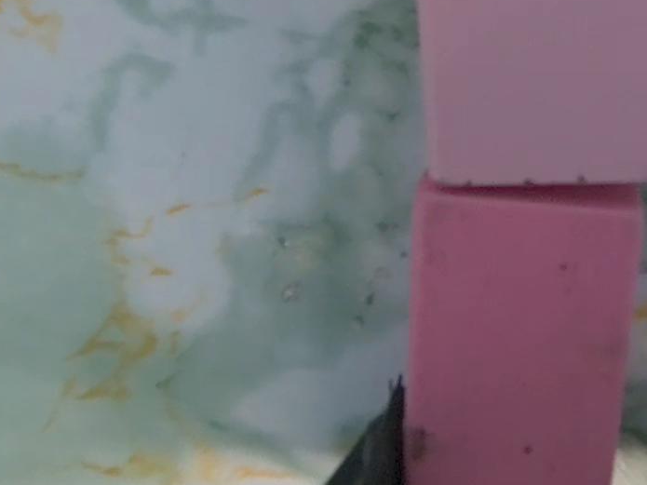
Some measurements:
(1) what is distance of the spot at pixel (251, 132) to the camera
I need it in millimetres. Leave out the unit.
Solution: 98
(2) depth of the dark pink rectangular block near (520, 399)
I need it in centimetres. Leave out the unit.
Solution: 8.1
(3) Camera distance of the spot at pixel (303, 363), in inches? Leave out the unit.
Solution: 4.4
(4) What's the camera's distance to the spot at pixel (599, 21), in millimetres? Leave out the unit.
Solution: 60
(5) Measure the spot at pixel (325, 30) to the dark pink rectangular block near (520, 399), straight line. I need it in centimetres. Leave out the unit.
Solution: 5.3
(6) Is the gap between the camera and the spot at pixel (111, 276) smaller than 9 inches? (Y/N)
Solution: Y
